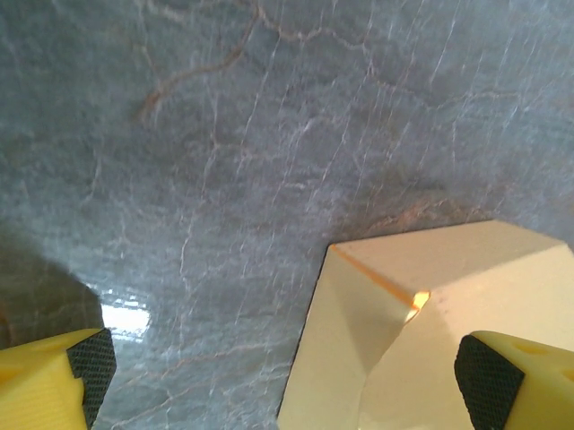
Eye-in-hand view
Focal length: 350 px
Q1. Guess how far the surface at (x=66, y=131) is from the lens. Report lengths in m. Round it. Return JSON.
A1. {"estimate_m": 0.07}

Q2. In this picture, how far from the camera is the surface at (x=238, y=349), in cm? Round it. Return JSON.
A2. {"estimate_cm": 13}

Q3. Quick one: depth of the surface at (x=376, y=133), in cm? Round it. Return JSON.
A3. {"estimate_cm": 13}

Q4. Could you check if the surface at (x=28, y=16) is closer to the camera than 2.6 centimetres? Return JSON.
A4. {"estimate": false}

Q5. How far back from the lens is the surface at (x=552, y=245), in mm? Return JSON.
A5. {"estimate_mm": 184}

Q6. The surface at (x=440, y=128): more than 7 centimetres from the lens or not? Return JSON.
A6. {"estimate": true}

